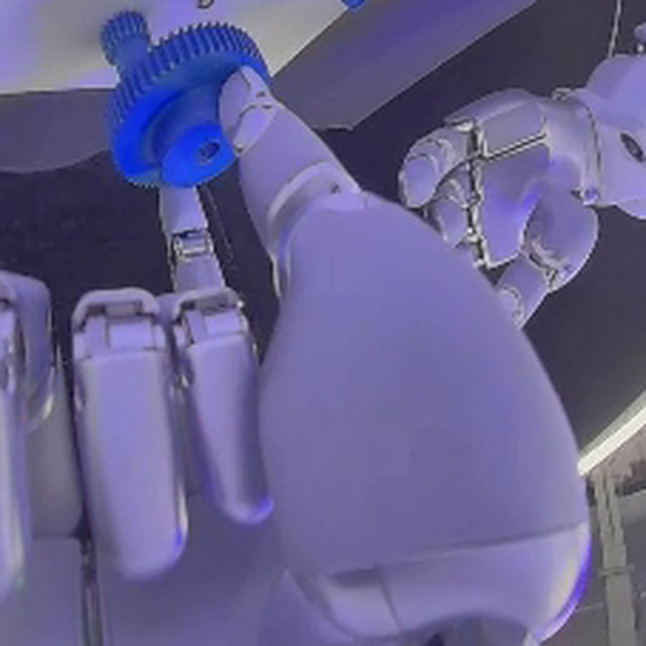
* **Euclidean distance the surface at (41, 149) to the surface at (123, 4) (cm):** 10.9
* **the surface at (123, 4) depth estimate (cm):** 12.2
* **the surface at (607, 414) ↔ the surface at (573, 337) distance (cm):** 29.5
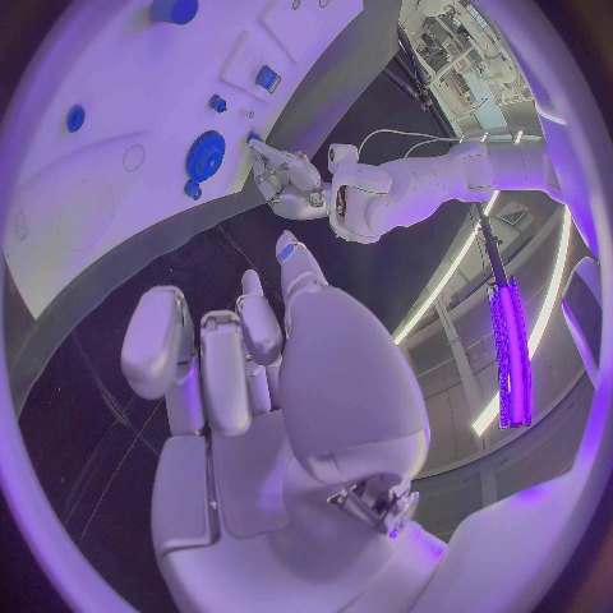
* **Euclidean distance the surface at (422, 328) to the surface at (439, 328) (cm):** 33.4
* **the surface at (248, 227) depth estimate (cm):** 94.6
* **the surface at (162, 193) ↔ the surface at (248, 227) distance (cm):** 83.6
